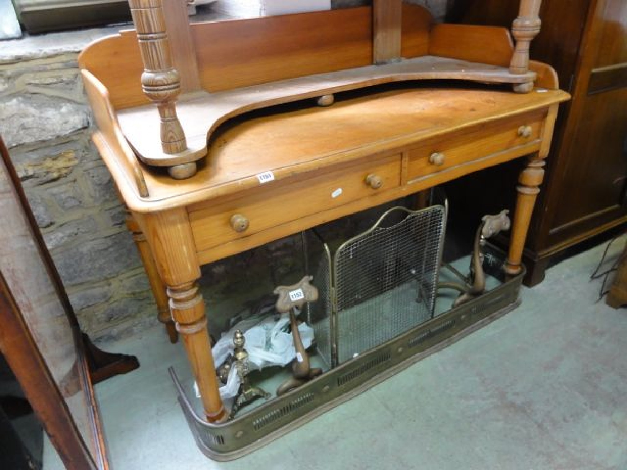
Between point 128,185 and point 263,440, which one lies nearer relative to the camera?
point 128,185

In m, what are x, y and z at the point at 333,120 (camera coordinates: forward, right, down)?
(1.30, 0.06, -0.33)

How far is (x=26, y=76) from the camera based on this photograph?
1.31m

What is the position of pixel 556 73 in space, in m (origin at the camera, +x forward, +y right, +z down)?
(1.54, 0.83, -0.55)

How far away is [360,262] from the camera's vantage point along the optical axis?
1.58m

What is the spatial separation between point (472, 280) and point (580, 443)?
657 mm

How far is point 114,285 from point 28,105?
665 mm

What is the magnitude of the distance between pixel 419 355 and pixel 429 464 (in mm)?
403

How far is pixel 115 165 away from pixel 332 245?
1196mm

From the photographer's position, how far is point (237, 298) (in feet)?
6.29

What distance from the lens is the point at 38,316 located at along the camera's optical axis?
1.05 metres

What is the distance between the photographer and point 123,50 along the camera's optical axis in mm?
1312

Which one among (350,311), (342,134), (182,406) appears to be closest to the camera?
(342,134)

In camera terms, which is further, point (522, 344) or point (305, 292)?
point (522, 344)

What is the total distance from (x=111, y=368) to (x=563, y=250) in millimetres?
1865

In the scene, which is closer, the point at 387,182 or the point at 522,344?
the point at 387,182

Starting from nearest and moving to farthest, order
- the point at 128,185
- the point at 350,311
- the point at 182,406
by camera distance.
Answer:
the point at 128,185 → the point at 182,406 → the point at 350,311

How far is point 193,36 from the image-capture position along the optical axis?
1.37 m

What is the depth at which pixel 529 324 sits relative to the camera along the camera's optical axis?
1.74 meters

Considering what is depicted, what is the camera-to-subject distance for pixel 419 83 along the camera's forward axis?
1610 mm

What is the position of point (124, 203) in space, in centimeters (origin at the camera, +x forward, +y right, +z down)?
(148, -62, -10)

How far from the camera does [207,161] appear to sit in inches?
42.1

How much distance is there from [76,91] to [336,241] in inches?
46.9
